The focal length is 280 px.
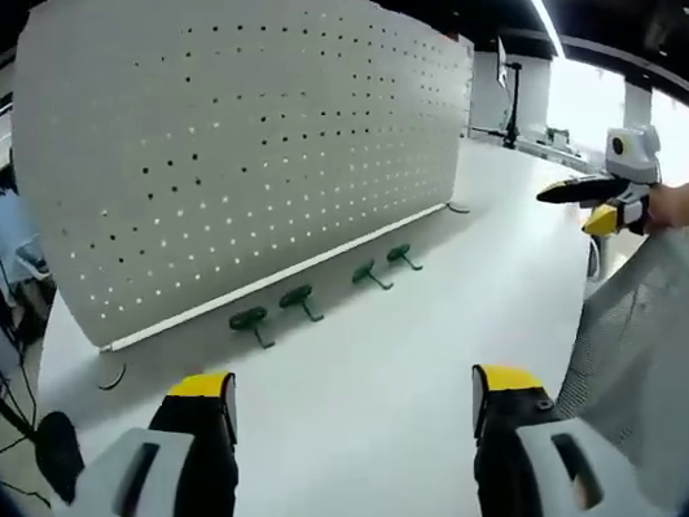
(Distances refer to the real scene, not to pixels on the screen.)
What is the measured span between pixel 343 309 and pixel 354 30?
0.35 m

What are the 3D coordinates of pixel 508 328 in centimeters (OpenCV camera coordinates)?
(19.2, 8.5, 27.4)

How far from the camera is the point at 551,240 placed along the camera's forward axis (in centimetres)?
45.6

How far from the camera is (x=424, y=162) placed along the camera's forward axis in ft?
1.54

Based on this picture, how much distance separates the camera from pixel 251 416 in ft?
0.65

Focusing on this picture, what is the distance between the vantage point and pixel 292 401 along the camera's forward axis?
0.699ft

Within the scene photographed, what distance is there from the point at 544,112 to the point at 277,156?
5.68 meters

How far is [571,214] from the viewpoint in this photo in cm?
59.3

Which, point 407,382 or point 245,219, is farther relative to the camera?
point 245,219

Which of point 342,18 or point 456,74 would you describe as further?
point 456,74

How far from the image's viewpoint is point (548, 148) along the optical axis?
257.1cm

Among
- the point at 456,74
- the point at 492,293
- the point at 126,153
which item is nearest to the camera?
the point at 126,153

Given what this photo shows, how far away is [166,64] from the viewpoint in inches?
6.23

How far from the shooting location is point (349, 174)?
36.5cm

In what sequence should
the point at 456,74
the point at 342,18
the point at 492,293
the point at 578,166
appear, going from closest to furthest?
the point at 342,18
the point at 492,293
the point at 456,74
the point at 578,166

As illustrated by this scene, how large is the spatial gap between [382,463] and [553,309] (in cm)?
30.0

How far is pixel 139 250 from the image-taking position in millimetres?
219

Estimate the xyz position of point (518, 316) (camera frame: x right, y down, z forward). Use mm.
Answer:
(217, 76, 288)

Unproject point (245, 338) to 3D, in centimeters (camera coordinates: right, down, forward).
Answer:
(-10.6, 8.6, 27.1)

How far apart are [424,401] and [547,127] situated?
428.4cm

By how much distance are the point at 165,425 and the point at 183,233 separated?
0.23 meters

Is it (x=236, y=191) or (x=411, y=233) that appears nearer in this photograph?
(x=236, y=191)

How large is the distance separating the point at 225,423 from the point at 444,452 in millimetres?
178
